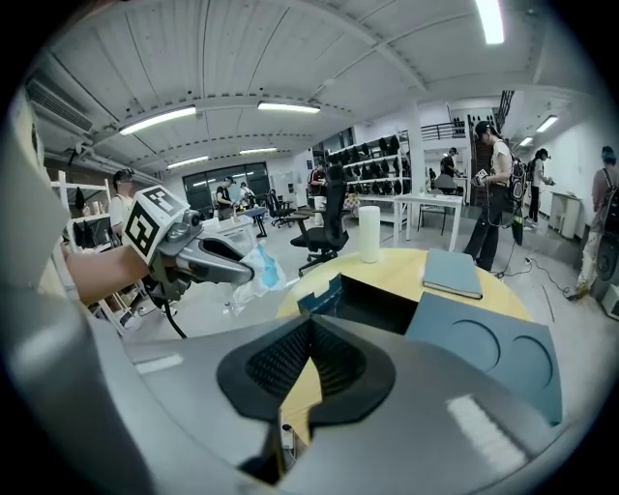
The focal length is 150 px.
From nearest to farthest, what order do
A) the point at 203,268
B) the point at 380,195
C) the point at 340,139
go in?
1. the point at 203,268
2. the point at 380,195
3. the point at 340,139

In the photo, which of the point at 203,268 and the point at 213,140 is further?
the point at 213,140

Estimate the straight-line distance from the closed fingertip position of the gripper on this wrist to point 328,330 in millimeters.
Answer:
30

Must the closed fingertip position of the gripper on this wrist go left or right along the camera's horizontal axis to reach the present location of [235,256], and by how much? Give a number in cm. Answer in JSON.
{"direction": "left", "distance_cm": 11.9}

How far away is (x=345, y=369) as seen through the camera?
6.7 centimetres

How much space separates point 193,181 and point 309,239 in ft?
17.908

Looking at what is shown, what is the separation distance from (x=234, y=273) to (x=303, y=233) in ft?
4.192

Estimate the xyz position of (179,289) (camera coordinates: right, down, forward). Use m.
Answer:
(-0.197, 0.066, 0.167)

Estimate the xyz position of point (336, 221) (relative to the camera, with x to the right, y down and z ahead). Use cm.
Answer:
(23.6, -22.6, 140.9)

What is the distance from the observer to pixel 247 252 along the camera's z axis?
237 mm

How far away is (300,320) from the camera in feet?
0.307

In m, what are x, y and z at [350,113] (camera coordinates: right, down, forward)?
(0.983, -3.357, 2.909)

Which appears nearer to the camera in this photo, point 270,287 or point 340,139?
point 270,287

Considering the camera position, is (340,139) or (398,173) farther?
(340,139)

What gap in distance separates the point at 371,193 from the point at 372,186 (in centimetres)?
18.5

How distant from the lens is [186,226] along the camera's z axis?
0.166 m

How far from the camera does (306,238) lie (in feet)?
4.767

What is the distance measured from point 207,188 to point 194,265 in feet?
19.319

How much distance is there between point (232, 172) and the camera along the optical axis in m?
4.529

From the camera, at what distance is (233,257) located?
0.737ft

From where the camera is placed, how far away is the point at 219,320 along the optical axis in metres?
1.231

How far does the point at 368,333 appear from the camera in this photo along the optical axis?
0.249 ft

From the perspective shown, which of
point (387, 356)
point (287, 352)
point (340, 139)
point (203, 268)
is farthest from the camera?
point (340, 139)

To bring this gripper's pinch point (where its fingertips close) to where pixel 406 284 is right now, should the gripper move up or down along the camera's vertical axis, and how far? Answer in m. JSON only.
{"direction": "down", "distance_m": 0.048}

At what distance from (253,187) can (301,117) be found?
2.834m

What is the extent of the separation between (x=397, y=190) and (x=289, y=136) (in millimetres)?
3777

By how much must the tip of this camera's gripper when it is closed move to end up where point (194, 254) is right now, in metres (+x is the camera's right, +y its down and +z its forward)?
(-0.146, -0.040, 0.054)
